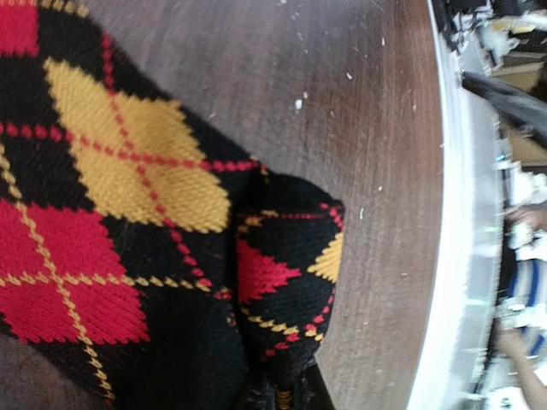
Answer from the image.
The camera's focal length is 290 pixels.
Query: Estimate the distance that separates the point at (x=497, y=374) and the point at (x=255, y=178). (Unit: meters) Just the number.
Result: 1.048
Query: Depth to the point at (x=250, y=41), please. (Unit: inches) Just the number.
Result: 3.6
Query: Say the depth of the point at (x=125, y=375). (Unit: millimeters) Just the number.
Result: 60
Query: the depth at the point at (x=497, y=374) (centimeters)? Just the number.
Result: 64.7
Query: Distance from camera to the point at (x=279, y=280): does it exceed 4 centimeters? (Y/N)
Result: Y.
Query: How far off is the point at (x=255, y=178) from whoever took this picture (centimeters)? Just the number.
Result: 7.8
